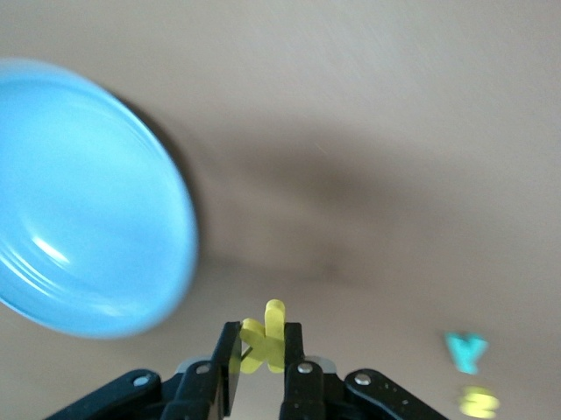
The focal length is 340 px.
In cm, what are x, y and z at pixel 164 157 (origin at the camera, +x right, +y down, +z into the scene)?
(-7.5, -3.6, 21.3)

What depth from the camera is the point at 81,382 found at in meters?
0.325

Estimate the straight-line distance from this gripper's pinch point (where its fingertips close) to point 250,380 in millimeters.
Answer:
159

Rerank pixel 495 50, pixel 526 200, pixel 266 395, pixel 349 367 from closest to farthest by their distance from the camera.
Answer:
1. pixel 495 50
2. pixel 526 200
3. pixel 349 367
4. pixel 266 395

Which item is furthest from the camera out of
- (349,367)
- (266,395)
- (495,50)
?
(266,395)

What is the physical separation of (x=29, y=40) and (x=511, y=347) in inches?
16.00

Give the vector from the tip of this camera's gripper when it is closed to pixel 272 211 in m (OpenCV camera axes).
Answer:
(0.002, -0.064, 0.079)

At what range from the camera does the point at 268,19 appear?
0.666 feet

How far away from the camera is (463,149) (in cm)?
21.3

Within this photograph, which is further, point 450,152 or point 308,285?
point 308,285

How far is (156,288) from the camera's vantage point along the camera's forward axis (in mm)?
257

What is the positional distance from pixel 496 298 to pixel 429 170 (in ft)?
0.363

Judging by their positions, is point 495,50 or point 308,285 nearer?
point 495,50

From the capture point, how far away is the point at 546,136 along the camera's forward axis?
0.205 meters

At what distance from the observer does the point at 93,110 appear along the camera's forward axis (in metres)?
0.226

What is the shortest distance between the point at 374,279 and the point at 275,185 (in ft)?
0.332

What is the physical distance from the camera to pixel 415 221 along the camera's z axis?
23.2 cm

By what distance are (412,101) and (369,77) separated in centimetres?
3.1

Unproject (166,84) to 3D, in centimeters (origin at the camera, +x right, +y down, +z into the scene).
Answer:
(-7.7, -8.6, 22.3)

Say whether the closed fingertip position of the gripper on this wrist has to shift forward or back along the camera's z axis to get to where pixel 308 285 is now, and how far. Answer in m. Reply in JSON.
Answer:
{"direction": "forward", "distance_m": 0.095}

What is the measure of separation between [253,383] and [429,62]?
283 mm

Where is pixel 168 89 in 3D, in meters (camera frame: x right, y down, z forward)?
(-0.076, -0.082, 0.224)

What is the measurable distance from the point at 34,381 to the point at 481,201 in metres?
0.428

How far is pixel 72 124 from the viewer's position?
234 millimetres

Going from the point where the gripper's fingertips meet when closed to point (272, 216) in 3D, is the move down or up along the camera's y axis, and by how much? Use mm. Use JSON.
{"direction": "up", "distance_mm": 60}

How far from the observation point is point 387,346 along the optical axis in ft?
0.880

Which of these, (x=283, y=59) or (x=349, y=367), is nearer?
(x=283, y=59)
